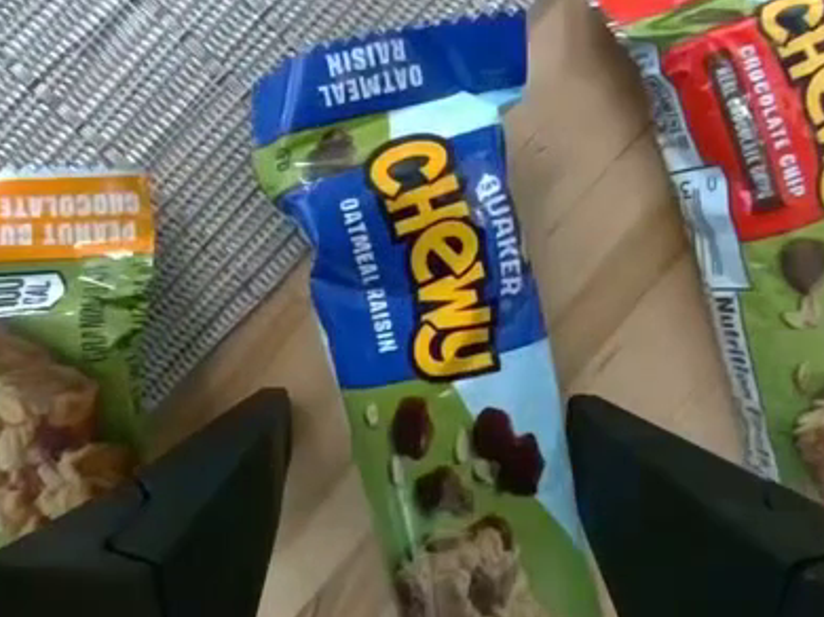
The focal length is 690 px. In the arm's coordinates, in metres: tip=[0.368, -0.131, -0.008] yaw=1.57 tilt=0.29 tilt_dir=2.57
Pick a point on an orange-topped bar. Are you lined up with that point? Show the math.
Orange-topped bar: pixel (1, 349)
Going straight down, the gripper lands at: (438, 430)
Offset right in the image ~ -0.056 m
Offset up in the image ~ 0.019 m
Image right, in the arm's axes = (cos(yaw), sin(yaw)) = (cos(1.57), sin(1.57)) = (0.001, 1.000)
Image up, in the arm's axes = (-sin(yaw), cos(yaw)) = (-1.000, 0.001)
Move = offset right * image right + offset up * image up = -0.056 * (0.001, 1.000) + 0.019 * (-1.000, 0.001) = (-0.019, -0.056) m
Target = tip + move = (0.368, -0.131) + (-0.019, -0.056) = (0.349, -0.187) m
Length of the move = sqrt((-0.019)**2 + (-0.056)**2) = 0.059 m
Lined up (within 0.02 m)? 0.059 >= 0.02, so no
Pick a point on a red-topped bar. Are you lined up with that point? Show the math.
Red-topped bar: pixel (793, 201)
Going straight down, the gripper lands at: (438, 430)
Offset right in the image ~ 0.045 m
Offset up in the image ~ 0.036 m
Image right, in the arm's axes = (cos(yaw), sin(yaw)) = (cos(1.57), sin(1.57)) = (0.001, 1.000)
Image up, in the arm's axes = (-sin(yaw), cos(yaw)) = (-1.000, 0.001)
Move = offset right * image right + offset up * image up = 0.045 * (0.001, 1.000) + 0.036 * (-1.000, 0.001) = (-0.036, 0.045) m
Target = tip + move = (0.368, -0.131) + (-0.036, 0.045) = (0.332, -0.086) m
Length of the move = sqrt((-0.036)**2 + 0.045**2) = 0.058 m
Lined up (within 0.02 m)? 0.058 >= 0.02, so no
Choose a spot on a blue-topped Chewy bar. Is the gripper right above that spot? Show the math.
Blue-topped Chewy bar: pixel (413, 305)
Going straight down, the gripper lands at: (438, 430)
Offset right in the image ~ -0.009 m
Offset up in the image ~ 0.023 m
Image right, in the arm's axes = (cos(yaw), sin(yaw)) = (cos(1.57), sin(1.57)) = (0.001, 1.000)
Image up, in the arm's axes = (-sin(yaw), cos(yaw)) = (-1.000, 0.001)
Move = offset right * image right + offset up * image up = -0.009 * (0.001, 1.000) + 0.023 * (-1.000, 0.001) = (-0.023, -0.009) m
Target = tip + move = (0.368, -0.131) + (-0.023, -0.009) = (0.345, -0.140) m
Length of the move = sqrt((-0.023)**2 + (-0.009)**2) = 0.025 m
Lined up (within 0.02 m)? 0.025 >= 0.02, so no
